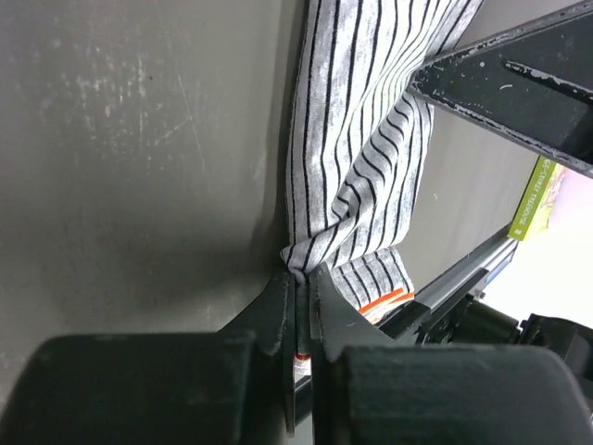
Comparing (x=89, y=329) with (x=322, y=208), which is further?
(x=322, y=208)

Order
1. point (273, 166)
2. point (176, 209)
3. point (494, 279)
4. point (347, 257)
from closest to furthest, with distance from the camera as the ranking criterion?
point (176, 209)
point (273, 166)
point (347, 257)
point (494, 279)

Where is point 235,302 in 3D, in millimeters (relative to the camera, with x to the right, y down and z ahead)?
(-25, 30, 139)

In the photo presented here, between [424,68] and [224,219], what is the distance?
3.83 inches

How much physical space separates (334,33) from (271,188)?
0.053m

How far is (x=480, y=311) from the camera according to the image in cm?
40.3

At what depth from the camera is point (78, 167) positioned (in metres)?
0.081

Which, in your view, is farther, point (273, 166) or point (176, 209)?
point (273, 166)

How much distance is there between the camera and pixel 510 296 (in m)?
0.681

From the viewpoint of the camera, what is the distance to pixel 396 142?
5.68 inches

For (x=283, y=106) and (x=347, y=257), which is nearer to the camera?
(x=283, y=106)

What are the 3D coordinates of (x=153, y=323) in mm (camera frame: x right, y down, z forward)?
(-47, 31, 113)

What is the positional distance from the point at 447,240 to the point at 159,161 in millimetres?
279

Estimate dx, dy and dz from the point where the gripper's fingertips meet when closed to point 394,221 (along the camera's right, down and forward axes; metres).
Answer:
(0.040, -0.020, 0.012)

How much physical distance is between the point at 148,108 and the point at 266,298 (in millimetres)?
58

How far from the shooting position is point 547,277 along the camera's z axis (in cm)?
63.7

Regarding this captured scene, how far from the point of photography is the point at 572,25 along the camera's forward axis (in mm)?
123

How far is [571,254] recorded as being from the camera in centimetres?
60.7

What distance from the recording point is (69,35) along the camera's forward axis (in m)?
0.071

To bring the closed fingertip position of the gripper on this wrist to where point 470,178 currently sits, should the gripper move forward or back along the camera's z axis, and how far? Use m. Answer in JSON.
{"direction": "forward", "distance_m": 0.150}

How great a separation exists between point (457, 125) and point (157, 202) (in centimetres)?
20.5

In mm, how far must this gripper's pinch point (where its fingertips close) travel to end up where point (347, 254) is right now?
19

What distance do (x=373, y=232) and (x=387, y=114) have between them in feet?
0.159

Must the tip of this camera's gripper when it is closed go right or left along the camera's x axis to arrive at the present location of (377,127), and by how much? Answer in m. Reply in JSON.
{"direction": "right", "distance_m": 0.029}

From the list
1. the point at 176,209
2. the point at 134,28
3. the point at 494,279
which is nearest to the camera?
the point at 134,28

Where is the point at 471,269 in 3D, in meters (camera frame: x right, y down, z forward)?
(0.204, 0.055, 0.432)

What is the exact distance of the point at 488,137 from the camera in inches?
11.53
